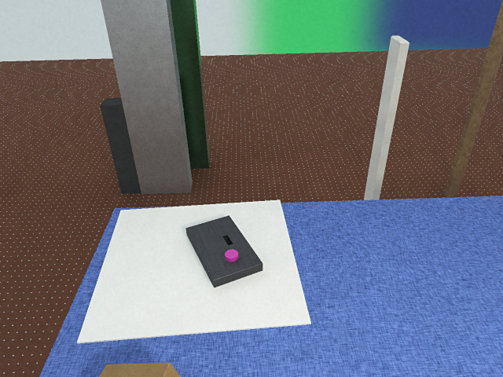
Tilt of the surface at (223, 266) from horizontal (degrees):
0
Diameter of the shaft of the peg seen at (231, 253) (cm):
2.5
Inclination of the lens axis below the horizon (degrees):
33
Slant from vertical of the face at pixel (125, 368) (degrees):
67
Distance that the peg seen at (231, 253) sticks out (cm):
0.8
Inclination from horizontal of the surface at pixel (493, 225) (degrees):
0
